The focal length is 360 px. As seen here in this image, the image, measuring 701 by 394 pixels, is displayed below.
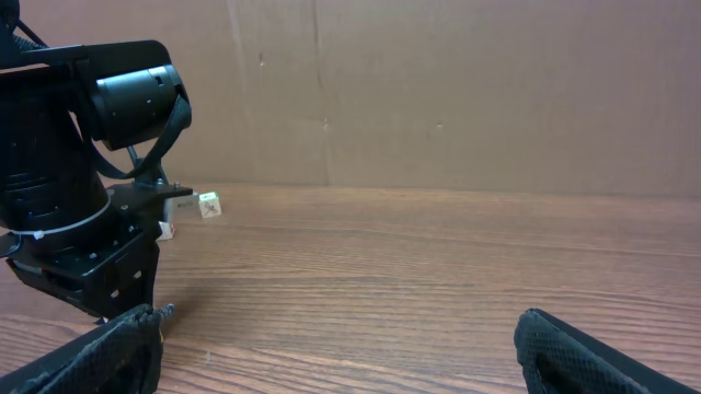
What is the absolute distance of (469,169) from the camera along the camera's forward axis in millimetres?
599

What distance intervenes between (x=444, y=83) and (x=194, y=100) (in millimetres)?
442

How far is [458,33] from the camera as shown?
0.519 m

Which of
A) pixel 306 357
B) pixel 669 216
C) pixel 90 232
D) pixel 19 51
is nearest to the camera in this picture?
pixel 19 51

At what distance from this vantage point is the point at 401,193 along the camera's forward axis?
615mm

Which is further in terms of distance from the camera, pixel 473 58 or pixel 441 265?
pixel 473 58

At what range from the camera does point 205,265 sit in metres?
0.448

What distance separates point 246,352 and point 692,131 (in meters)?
0.662

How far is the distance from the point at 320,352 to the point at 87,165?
0.236m

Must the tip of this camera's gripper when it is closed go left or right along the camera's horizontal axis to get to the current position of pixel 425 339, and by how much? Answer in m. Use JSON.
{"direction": "right", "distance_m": 0.072}

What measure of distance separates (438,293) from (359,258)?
0.356ft

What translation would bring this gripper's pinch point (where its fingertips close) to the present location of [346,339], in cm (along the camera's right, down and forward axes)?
(0.0, 9.9, 23.5)

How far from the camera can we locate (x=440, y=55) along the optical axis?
536 mm

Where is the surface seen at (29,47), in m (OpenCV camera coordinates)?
(-0.186, -0.087, 0.206)

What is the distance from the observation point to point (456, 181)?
0.612 meters

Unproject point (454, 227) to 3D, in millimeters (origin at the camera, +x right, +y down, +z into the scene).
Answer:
(151, 45, 505)

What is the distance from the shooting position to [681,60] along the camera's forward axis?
0.478m

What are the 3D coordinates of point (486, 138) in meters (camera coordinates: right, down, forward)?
(0.225, -0.092, 0.572)

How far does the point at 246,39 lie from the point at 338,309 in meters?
0.460

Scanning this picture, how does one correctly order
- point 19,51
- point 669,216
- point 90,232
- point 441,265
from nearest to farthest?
point 19,51 → point 90,232 → point 441,265 → point 669,216

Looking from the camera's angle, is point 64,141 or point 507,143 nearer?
point 64,141

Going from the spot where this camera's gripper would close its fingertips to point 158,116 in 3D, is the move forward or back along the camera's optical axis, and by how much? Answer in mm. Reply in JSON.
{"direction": "forward", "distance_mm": 152}

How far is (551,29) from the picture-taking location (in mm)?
493

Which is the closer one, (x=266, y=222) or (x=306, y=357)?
(x=306, y=357)

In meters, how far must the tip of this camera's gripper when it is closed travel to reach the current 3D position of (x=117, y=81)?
0.228

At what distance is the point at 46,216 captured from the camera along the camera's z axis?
0.737 ft

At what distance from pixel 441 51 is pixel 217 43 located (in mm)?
369
